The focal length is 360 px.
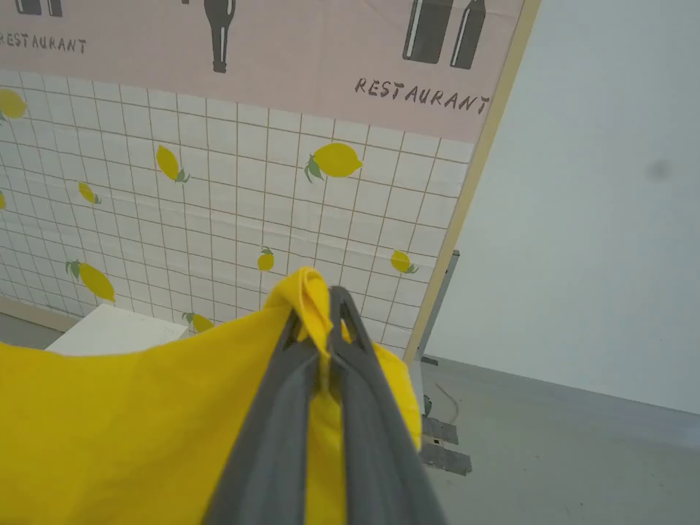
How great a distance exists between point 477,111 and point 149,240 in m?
0.586

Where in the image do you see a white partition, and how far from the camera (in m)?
[631, 219], 0.682 m

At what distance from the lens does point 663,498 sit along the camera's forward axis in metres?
0.771

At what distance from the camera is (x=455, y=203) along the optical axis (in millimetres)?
537

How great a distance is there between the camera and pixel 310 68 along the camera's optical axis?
18.74 inches

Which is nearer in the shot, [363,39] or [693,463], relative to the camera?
[363,39]

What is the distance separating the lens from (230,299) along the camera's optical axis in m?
0.683

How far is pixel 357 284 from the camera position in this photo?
622 millimetres

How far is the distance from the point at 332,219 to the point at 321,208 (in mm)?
26

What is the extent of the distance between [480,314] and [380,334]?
0.900 feet

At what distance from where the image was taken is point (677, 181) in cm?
64.2

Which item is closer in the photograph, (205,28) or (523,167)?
(205,28)

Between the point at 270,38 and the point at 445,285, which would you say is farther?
the point at 445,285

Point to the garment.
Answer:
(26, 423)

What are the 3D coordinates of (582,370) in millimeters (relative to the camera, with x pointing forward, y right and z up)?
(855, 514, -241)

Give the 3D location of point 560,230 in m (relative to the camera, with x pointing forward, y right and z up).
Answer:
(0.707, 0.386, 0.060)

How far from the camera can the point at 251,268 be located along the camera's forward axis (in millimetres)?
642

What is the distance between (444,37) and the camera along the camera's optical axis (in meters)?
0.444

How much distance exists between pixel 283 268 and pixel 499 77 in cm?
41.9
